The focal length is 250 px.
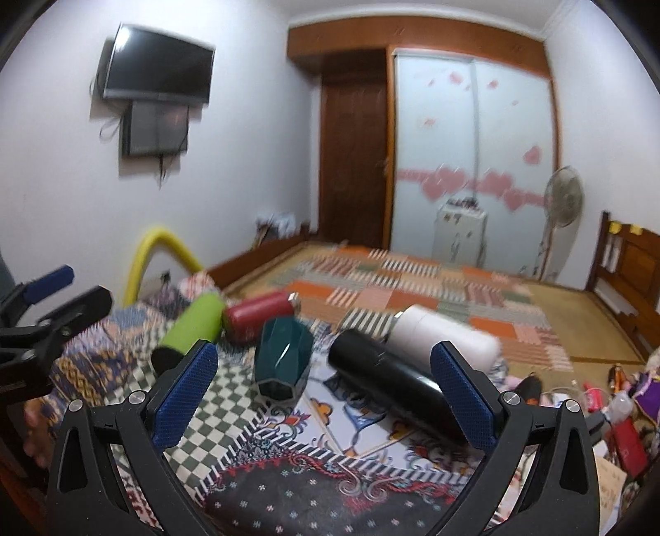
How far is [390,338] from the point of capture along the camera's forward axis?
0.299 m

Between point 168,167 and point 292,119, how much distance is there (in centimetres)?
158.3

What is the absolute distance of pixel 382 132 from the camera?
2.417 metres

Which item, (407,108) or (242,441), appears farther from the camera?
(407,108)

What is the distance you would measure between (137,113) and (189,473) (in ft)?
4.558

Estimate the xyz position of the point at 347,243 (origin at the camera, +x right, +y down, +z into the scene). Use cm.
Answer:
(30.0, -35.6, 303.5)

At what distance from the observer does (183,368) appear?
0.275 feet

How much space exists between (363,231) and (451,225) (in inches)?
53.79

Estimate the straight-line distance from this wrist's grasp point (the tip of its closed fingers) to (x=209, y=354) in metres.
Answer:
0.058

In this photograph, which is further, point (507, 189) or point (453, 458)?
point (507, 189)

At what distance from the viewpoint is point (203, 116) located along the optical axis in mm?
1277

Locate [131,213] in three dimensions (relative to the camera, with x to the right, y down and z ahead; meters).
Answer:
(-0.976, -0.306, 1.010)

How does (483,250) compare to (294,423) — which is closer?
(294,423)

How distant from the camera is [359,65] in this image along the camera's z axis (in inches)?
78.81

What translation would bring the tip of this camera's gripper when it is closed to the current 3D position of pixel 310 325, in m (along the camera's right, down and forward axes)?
(-0.022, 0.052, 0.304)

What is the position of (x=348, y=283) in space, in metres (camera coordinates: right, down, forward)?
(0.105, 0.038, 1.047)

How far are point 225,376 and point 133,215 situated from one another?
3.922ft

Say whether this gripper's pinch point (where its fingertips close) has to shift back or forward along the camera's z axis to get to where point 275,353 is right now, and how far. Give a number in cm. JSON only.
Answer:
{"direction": "forward", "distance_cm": 13.5}

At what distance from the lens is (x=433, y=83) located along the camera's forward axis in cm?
155.1

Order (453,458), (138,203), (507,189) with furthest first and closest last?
(507,189) → (138,203) → (453,458)

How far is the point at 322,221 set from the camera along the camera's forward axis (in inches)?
121.38

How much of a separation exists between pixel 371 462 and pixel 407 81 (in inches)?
95.38

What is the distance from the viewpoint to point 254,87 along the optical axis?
63.86 inches

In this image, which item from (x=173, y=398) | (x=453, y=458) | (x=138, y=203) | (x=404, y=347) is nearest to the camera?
(x=173, y=398)

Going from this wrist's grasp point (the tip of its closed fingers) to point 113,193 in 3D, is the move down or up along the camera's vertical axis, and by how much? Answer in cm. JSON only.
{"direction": "up", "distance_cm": 42.6}

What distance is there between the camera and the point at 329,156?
2759mm

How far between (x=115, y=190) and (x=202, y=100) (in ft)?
2.423
